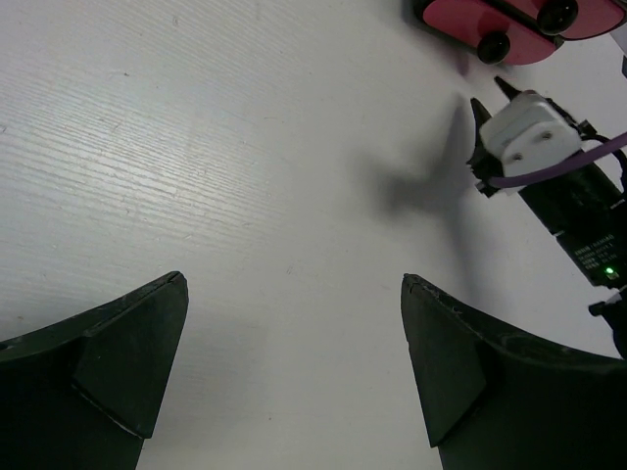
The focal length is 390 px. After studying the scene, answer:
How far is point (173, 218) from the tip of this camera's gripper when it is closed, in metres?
0.14

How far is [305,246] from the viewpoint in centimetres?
30.8

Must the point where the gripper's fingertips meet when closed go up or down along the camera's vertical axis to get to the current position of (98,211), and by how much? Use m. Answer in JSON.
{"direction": "up", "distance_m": 0.033}

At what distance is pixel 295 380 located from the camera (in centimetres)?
30.2

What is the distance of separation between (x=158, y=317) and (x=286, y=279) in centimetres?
18.0

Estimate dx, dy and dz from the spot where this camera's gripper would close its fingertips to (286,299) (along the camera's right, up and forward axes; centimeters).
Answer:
(-1.0, -3.0, 14.9)

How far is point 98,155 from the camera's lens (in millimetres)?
231

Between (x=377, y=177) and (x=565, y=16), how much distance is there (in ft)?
0.70

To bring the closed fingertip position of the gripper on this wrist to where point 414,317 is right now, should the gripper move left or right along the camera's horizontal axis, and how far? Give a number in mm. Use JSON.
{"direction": "right", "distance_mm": 42}

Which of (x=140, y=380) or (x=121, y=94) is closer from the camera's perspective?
(x=140, y=380)

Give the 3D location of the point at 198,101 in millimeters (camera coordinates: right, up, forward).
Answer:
(-74, 94, 263)

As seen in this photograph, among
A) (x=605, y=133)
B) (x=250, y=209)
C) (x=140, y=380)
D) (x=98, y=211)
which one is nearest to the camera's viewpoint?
(x=140, y=380)

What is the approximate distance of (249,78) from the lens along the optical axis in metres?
0.28

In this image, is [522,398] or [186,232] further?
[186,232]

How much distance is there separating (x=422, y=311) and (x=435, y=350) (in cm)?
1.5

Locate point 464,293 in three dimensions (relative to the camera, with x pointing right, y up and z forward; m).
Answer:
(0.171, -0.059, 0.413)

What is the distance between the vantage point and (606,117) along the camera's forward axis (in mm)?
599

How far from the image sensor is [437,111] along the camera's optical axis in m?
0.39

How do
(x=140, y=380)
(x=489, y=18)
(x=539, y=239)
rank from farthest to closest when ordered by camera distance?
(x=539, y=239)
(x=489, y=18)
(x=140, y=380)

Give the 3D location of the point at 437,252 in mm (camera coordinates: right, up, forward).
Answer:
(133, -14, 390)

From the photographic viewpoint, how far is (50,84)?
21.8 cm

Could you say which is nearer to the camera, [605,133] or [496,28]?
[496,28]

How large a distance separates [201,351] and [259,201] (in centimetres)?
11.4

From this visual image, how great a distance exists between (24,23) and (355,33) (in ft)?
0.79

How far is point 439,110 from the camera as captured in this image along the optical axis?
0.39 m

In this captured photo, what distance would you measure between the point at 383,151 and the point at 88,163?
0.24m

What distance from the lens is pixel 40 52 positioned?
215 mm
